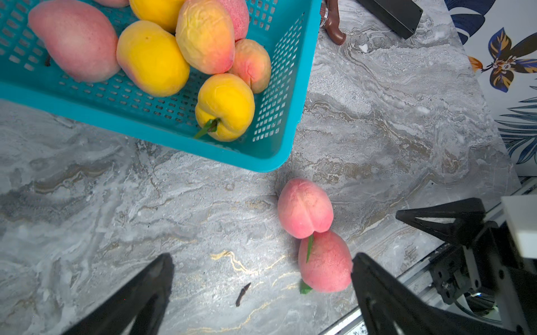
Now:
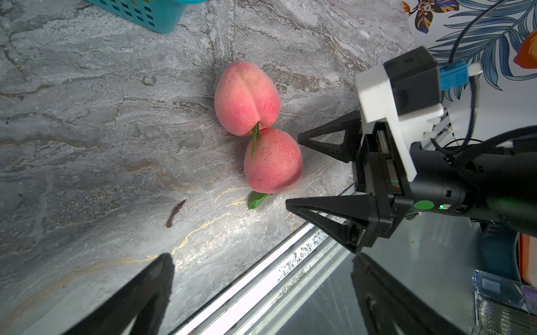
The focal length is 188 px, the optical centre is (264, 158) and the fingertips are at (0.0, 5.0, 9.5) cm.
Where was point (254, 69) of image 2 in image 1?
[312, 192]
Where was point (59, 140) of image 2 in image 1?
[174, 237]
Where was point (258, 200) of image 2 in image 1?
[309, 289]
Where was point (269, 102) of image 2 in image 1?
[324, 222]
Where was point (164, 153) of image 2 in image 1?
[237, 244]
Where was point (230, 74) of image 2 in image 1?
[292, 194]
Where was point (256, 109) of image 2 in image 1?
[312, 225]
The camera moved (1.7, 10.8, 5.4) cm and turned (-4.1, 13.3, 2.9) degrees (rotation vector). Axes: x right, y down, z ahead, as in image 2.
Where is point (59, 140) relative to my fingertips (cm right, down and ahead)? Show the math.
Match in image 1: (174, 237)
Lens distortion: small, but non-square pixels can throw off triangulation
Depth ≈ 17.7 cm
Right of the camera = (x - centre x) × depth / focal length = (59 - 264) × 17.7 / 188 = -19.3 cm
Down from the camera = (y - centre y) × depth / focal length = (140 - 158) × 17.7 / 188 = -1.7 cm
Offset = (right, down, depth) - fingertips = (-19.3, -1.7, 17.7) - (0.0, 5.0, 9.5) = (-19.3, -6.7, 8.2) cm
Would the fingertips close on that exact spot? no
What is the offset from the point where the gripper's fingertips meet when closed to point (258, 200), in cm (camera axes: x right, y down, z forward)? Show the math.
Match in image 1: (309, 289)
Lens distortion: small, but non-square pixels can throw off triangulation
Depth ≈ 25.6 cm
Right of the camera ≈ -0.8 cm
Down from the camera ≈ 5.3 cm
Offset = (right, down, depth) - fingertips = (-0.8, 5.3, 25.6) - (0.0, 5.0, 9.5) = (-0.8, 0.3, 16.1) cm
Would the fingertips close on that exact spot? no
